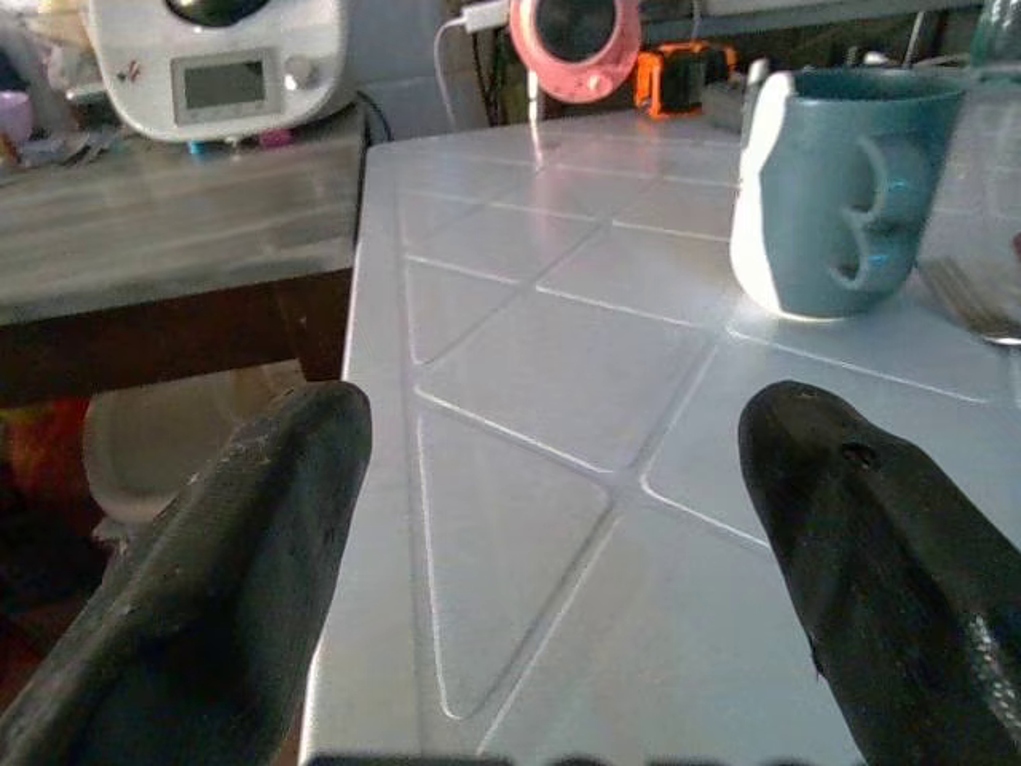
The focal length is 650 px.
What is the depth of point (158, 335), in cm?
45.2
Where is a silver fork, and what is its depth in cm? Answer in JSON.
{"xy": [983, 318], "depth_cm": 26.6}
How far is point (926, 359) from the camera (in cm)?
24.6
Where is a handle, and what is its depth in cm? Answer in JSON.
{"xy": [884, 230], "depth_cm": 23.4}
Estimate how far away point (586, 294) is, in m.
0.32
